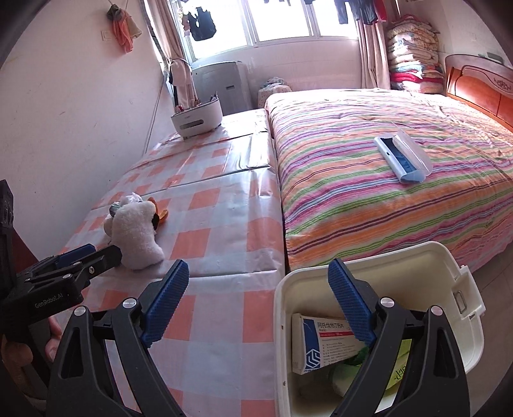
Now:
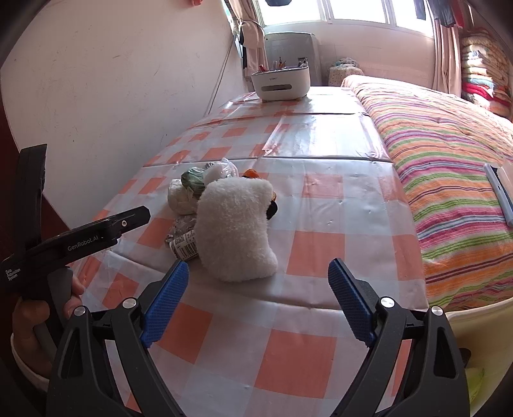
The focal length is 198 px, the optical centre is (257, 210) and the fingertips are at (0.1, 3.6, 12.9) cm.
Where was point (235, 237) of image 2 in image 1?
[130, 237]
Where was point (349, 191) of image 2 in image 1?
[222, 197]
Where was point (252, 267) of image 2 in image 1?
[144, 256]
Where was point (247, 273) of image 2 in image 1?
[142, 261]
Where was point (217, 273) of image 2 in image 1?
[127, 264]
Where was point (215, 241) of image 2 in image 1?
[121, 242]
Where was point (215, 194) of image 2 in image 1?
[119, 214]
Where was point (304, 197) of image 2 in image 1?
[190, 209]
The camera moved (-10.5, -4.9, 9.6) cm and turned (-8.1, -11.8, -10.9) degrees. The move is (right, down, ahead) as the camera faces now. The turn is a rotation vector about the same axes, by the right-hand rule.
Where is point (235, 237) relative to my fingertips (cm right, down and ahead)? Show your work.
Match in image 1: (130, 237)
Lens distortion: too large to triangulate
Estimated depth ≈ 16.3 cm
Right of the camera = (x - centre x) · depth / focal length = (235 - 257) · 16.3 / 198 = -1.8 cm
Down from the camera = (y - centre y) · depth / focal length = (237 - 210) · 16.3 / 198 = 2.2 cm
From the fingertips = (right, down, depth) - fingertips = (-1.8, 2.2, 16.3) - (0.1, 3.6, 12.9) = (-1.9, -1.4, 3.4) cm
Between the fingers? no
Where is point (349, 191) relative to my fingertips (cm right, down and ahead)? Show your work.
Match in image 1: (222, 197)
Lens distortion: too large to triangulate
Estimated depth ≈ 24.4 cm
Right of the camera ≈ 12.3 cm
Down from the camera ≈ -2.6 cm
From the fingertips = (right, down, depth) - fingertips = (12.3, -2.6, 24.4) - (0.1, 3.6, 12.9) = (12.2, -6.2, 11.5) cm
Between the fingers? no
